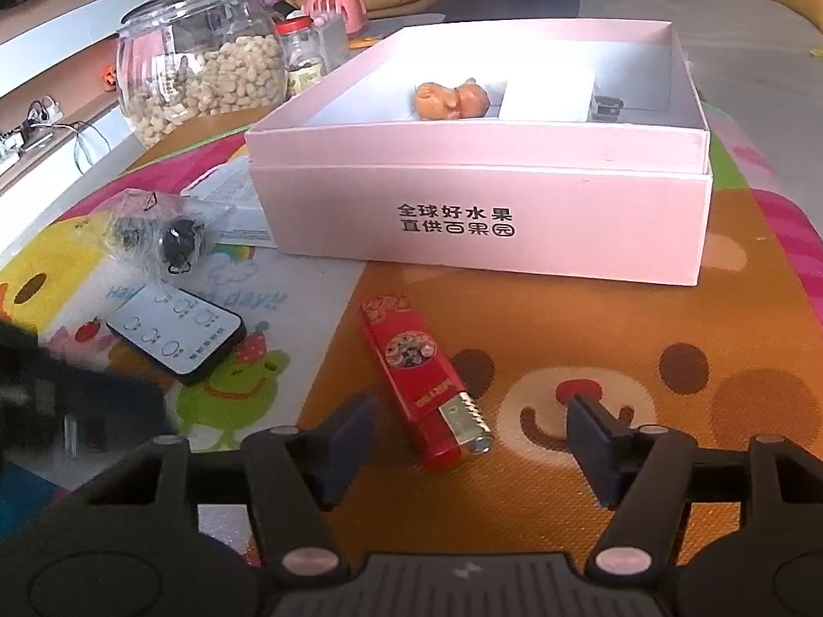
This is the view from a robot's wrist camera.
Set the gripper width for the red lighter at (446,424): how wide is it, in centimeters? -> 2.2 centimeters
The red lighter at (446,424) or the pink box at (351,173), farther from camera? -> the pink box
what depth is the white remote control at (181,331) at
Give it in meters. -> 0.222 meters
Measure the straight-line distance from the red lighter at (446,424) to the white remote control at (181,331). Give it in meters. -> 0.143 meters
